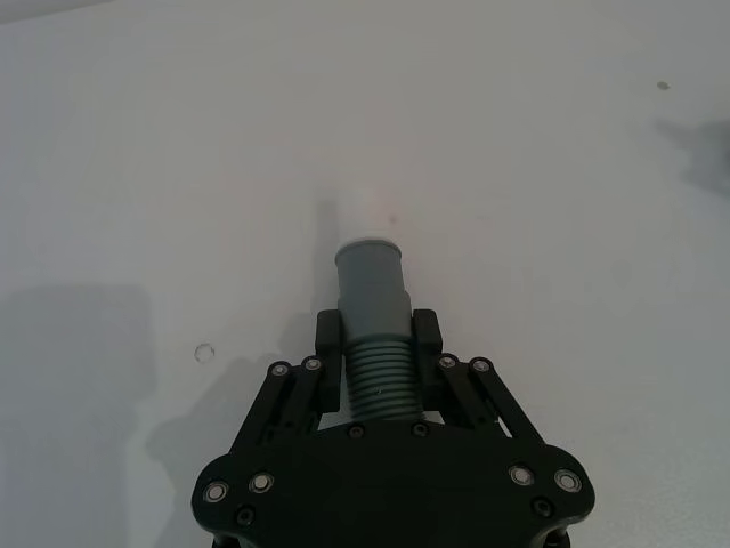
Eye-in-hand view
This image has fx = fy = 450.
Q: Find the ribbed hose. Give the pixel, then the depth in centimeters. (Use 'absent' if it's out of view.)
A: (378, 383), 14.9 centimetres
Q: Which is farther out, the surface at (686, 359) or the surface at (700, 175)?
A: The surface at (700, 175) lies farther out.
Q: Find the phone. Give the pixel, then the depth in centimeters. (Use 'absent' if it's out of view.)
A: absent
